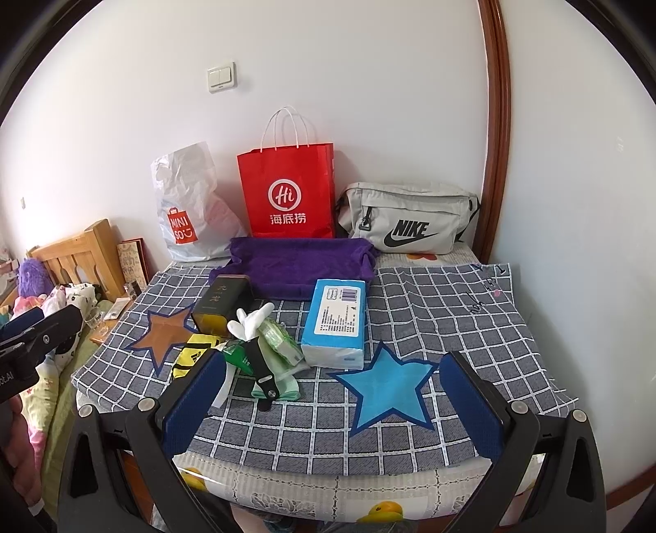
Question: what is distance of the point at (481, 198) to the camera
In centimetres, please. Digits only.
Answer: 68.7

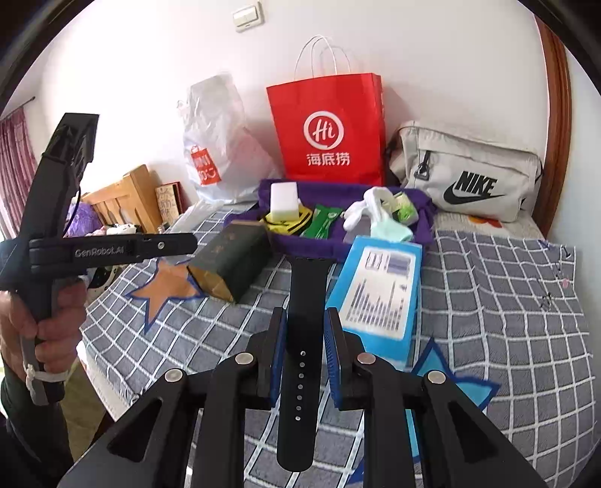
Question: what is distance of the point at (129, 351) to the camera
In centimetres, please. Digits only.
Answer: 25.7

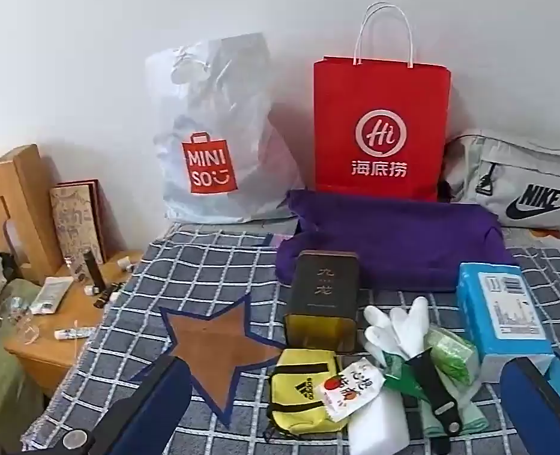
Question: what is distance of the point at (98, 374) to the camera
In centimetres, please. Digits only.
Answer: 38.2

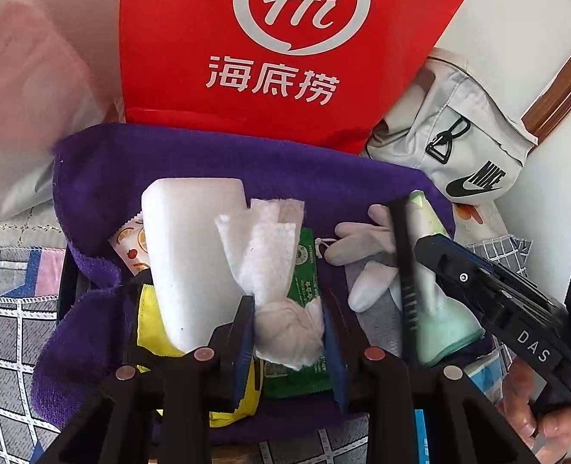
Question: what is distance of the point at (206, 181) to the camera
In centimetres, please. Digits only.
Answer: 13.0

